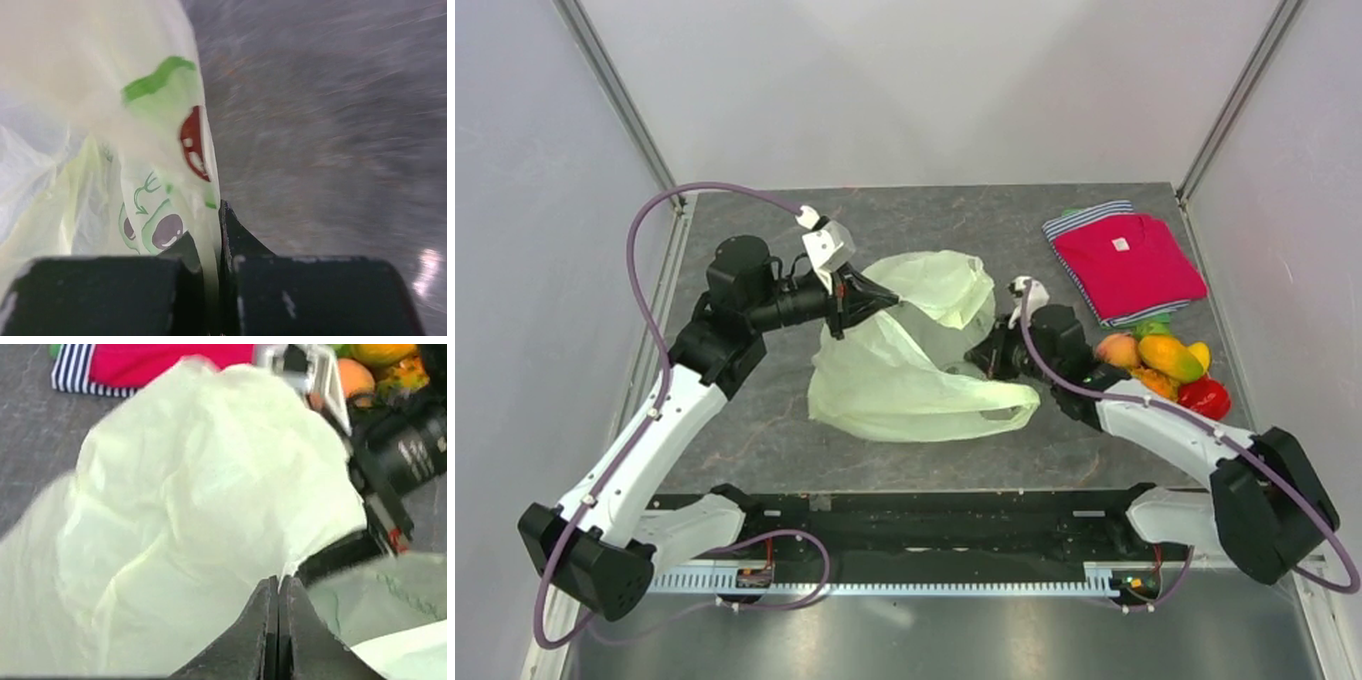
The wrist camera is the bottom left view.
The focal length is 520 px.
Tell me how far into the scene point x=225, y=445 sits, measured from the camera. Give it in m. 0.206 meters
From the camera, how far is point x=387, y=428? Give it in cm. 31.4 centimeters
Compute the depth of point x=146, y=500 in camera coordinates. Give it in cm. 22.1 centimeters
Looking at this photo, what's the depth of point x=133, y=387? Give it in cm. 64.5 centimeters
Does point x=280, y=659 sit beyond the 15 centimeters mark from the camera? no
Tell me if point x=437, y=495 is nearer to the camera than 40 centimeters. no
